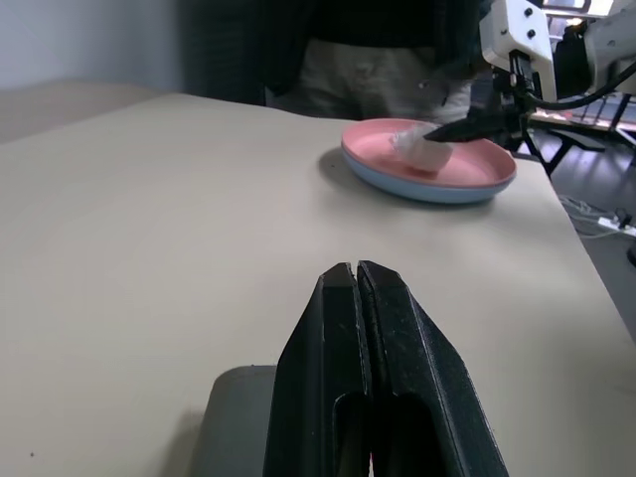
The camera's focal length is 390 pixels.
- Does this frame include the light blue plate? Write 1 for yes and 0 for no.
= 1
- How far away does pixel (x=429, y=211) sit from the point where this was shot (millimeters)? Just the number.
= 358
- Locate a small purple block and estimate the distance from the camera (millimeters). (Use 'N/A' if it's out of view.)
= N/A
